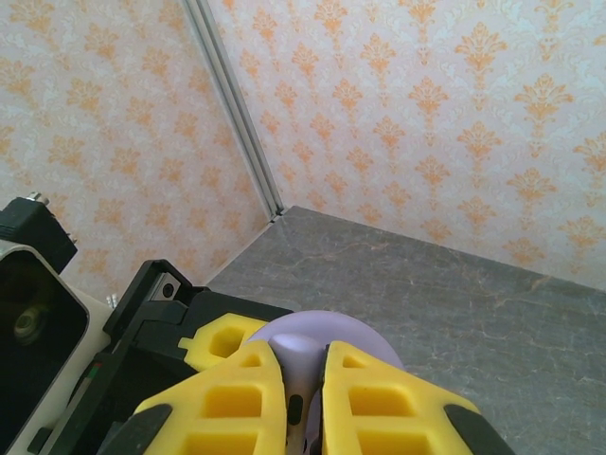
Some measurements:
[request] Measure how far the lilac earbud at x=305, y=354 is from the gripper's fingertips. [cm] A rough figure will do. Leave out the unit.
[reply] 1
